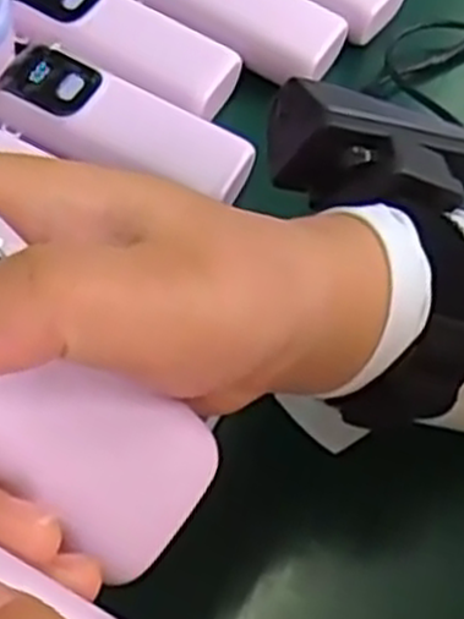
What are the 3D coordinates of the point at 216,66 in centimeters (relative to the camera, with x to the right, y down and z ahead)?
(-0.7, -10.4, 38.2)

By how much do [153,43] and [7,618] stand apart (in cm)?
29.6

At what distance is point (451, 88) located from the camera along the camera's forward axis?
1.450 feet

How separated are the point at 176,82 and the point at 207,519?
6.88 inches

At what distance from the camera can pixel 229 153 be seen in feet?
1.173

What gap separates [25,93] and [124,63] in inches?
1.79

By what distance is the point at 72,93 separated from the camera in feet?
1.166

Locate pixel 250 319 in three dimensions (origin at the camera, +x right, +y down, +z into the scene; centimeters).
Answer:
(0.4, 0.2, 19.8)

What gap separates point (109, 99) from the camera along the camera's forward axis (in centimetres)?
36.0

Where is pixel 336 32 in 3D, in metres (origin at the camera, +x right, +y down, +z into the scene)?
(0.046, -0.122, 0.393)

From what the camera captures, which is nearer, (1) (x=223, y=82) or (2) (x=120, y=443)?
(2) (x=120, y=443)

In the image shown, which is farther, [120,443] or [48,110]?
[48,110]

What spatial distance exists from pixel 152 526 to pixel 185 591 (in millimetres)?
166

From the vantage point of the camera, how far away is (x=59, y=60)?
36.2 centimetres

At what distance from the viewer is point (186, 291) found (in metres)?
0.185

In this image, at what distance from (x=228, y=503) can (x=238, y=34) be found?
19.5 cm

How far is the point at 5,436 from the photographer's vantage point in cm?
18.6

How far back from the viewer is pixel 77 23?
0.379 m

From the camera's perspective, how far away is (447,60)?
0.413 meters
